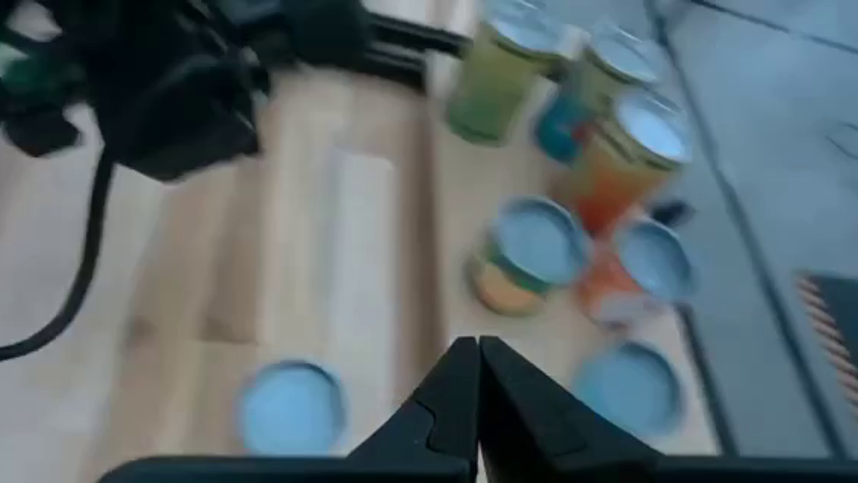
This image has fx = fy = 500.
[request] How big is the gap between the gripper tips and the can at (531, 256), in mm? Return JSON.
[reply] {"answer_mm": 214}
